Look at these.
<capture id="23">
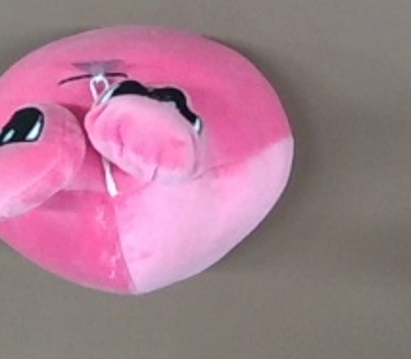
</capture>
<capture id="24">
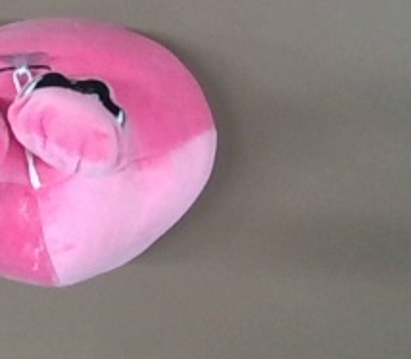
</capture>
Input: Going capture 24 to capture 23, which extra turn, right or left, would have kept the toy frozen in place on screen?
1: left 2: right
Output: 2
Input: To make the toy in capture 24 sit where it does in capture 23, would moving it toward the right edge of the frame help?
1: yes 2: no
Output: 1
